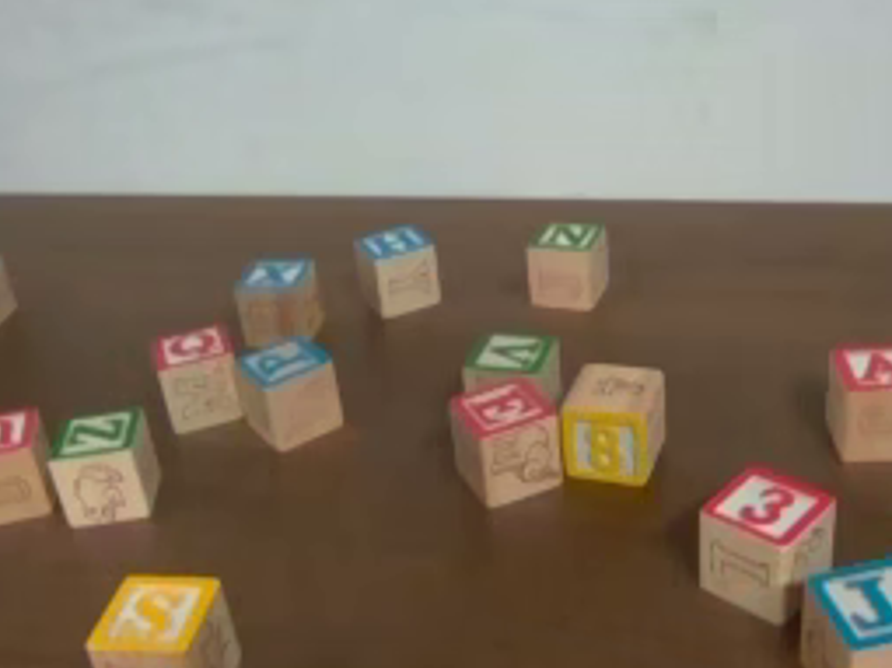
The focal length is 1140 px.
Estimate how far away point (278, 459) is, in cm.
44.5
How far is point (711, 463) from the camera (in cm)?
41.6
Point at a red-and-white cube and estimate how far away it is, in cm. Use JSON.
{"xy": [767, 519], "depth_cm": 33.6}
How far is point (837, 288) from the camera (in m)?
0.523
